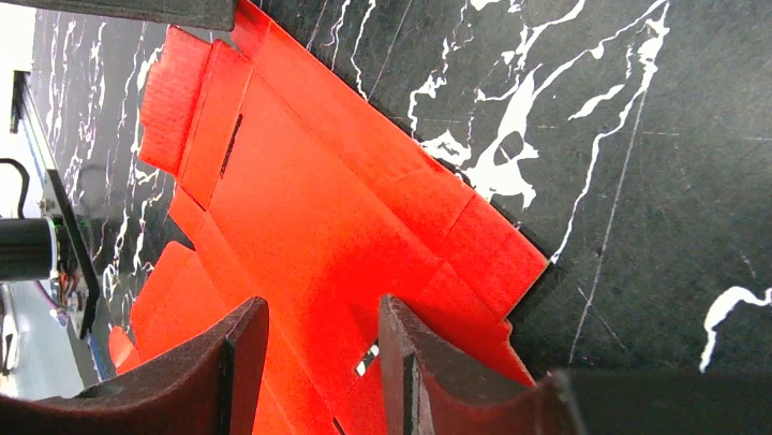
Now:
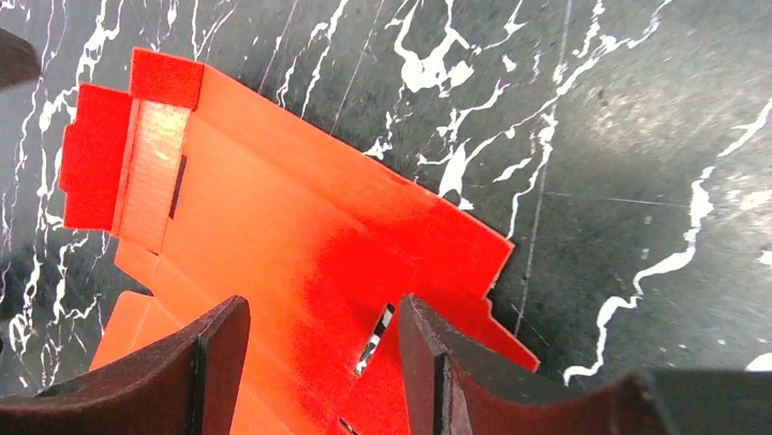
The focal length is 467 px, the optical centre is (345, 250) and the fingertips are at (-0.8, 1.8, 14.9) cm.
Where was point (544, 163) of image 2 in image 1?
[642, 91]
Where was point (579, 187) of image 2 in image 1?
[692, 123]
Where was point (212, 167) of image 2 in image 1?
[261, 128]
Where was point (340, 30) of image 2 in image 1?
out of view
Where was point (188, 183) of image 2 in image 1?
[239, 143]
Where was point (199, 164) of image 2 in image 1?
[251, 125]
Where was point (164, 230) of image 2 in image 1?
[214, 188]
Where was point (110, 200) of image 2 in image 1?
[175, 148]
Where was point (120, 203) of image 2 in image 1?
[183, 154]
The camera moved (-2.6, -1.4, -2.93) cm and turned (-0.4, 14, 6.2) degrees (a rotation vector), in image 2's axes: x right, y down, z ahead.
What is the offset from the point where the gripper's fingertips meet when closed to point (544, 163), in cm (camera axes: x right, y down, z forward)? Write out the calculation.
Match in image 1: (642, 91)
Lens distortion: small
With the camera's turn undone = (642, 91) rotated by (0.4, -14, -6.2) degrees = (485, 82)
Disparity in y = 82 − 163 = -81 px
Pixels from centre = 82 − 250 = -168 px
Depth = (focal length × move down − pixels from centre × move ahead) / disparity = (467 × (-1.4) − (-168) × (-2.93)) / (-81) = (-653.8 − 492.24) / (-81) = -1146.04 / (-81) = 14.1 cm
Right of the camera = (x − centre x) × depth / focal length = (544 − 345) × 14.1 / 467 = 6.0 cm
Down from the camera = (y − centre y) × depth / focal length = (163 − 250) × 14.1 / 467 = -2.6 cm
Offset = (right, down, depth) − fingertips = (6.0, -2.6, 14.1) − (-0.8, 1.8, 14.9) = (6.8, -4.4, -0.8) cm
Would the fingertips close on that exact spot? no
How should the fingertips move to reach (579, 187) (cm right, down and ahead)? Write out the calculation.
Match in image 1: (692, 123)
Lens distortion: small
With the camera's turn undone = (692, 123) rotated by (0.4, -14, -6.2) degrees = (527, 109)
Disparity in y = 109 − 187 = -78 px
Pixels from centre = 109 − 250 = -141 px
Depth = (focal length × move down − pixels from centre × move ahead) / disparity = (467 × (-1.4) − (-141) × (-2.93)) / (-78) = (-653.8 − 413.13) / (-78) = -1066.93 / (-78) = 13.7 cm
Right of the camera = (x − centre x) × depth / focal length = (579 − 345) × 13.7 / 467 = 6.9 cm
Down from the camera = (y − centre y) × depth / focal length = (187 − 250) × 13.7 / 467 = -1.8 cm
Offset = (right, down, depth) − fingertips = (6.9, -1.8, 13.7) − (-0.8, 1.8, 14.9) = (7.7, -3.6, -1.2) cm
Would the fingertips close on that exact spot? no
